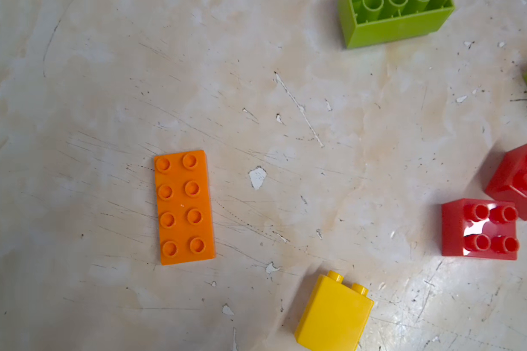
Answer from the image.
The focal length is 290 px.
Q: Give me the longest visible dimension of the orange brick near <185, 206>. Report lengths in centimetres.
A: 6.3 centimetres.
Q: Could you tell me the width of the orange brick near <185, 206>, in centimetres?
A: 3.2 centimetres.
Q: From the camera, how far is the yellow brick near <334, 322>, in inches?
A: 6.3 inches.
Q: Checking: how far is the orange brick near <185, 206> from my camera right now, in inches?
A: 6.8 inches.
